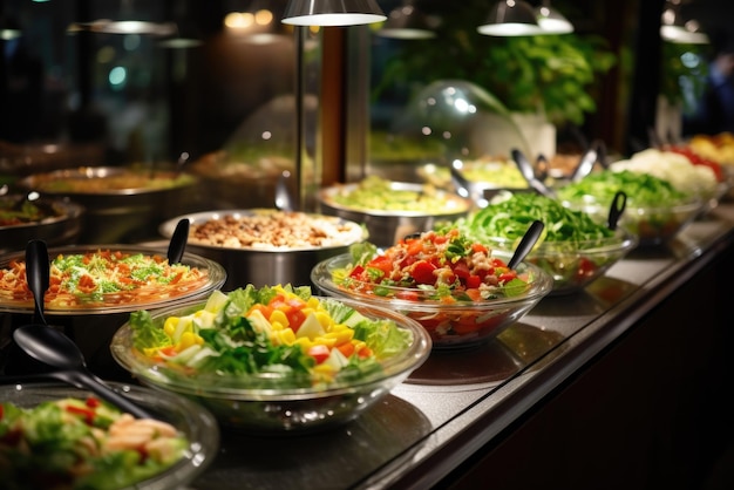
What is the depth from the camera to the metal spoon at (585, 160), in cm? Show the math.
Opposite edges: (597, 144), (576, 181)
Actual size across the line of sight ≈ 17.7 cm
Size in pixels = √((597 - 576)² + (181 - 144)²) = 43 px
Focal length ≈ 850 px
Depth = focal length × actual size / size in pixels = 850 × 17.7 / 43 = 349.9 cm
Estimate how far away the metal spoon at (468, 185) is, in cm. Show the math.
Opposite edges: (449, 171), (488, 203)
Actual size across the line of sight ≈ 17.0 cm
Size in pixels = √((488 - 449)² + (203 - 171)²) = 50 px
Depth = focal length × actual size / size in pixels = 850 × 17.0 / 50 = 289.0 cm
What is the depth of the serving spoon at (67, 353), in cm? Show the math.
Opposite edges: (30, 241), (141, 418)
Actual size across the line of sight ≈ 29.7 cm
Size in pixels = √((141 - 30)² + (418 - 241)²) = 209 px
Depth = focal length × actual size / size in pixels = 850 × 29.7 / 209 = 120.8 cm
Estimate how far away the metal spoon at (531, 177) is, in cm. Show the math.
Opposite edges: (512, 149), (550, 197)
Actual size across the line of sight ≈ 21.4 cm
Size in pixels = √((550 - 512)² + (197 - 149)²) = 61 px
Depth = focal length × actual size / size in pixels = 850 × 21.4 / 61 = 298.2 cm
